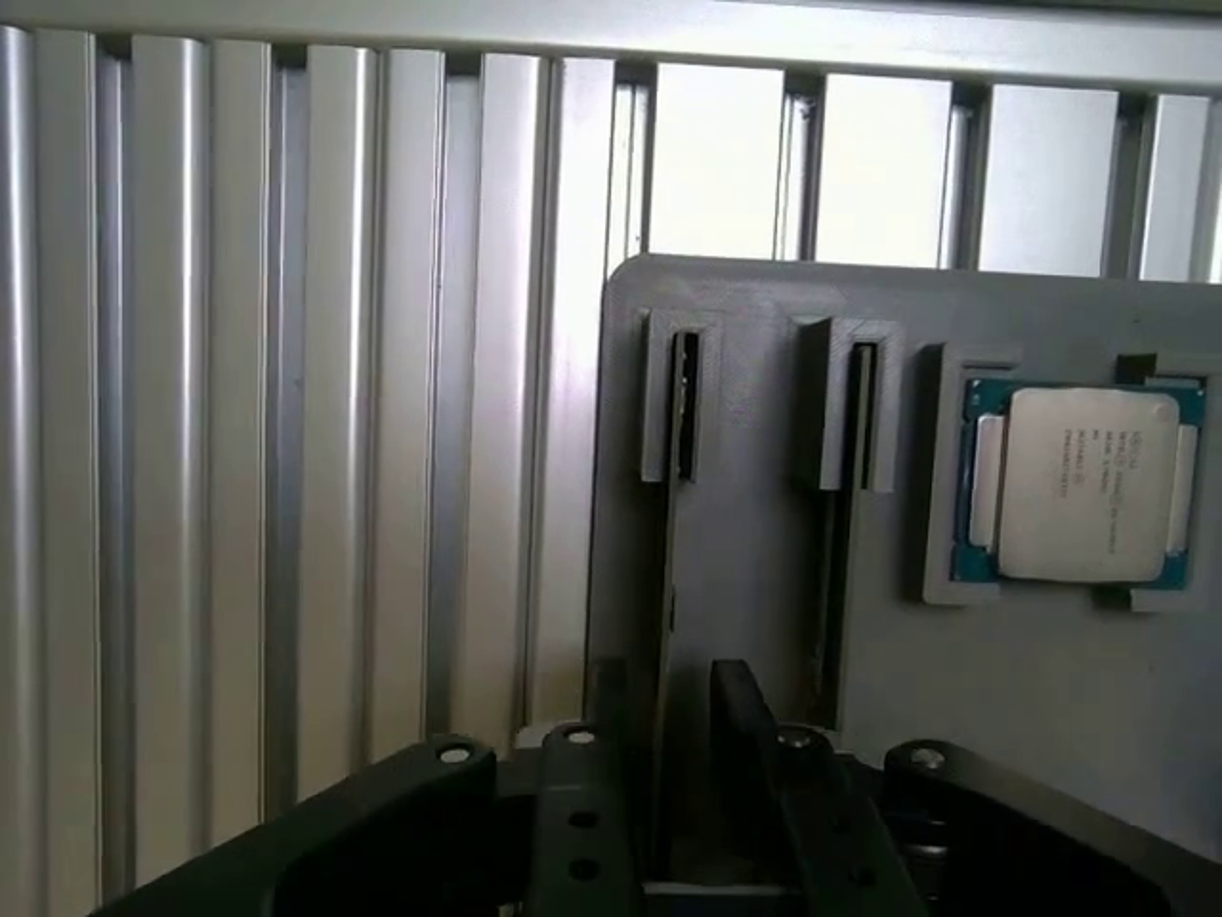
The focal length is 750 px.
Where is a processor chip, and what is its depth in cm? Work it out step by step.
Position in the image: (1089, 482)
Opposite edges: (1080, 581), (1096, 389)
Size in the image = √((1096 − 1080)² + (581 − 389)²) = 193 px
True size ≈ 4.2 cm
Depth = focal length × true size / size in the image = 750 × 4.2 / 193 = 16.3 cm
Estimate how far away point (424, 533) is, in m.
0.182
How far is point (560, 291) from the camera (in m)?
0.178
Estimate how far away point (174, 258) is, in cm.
17.7
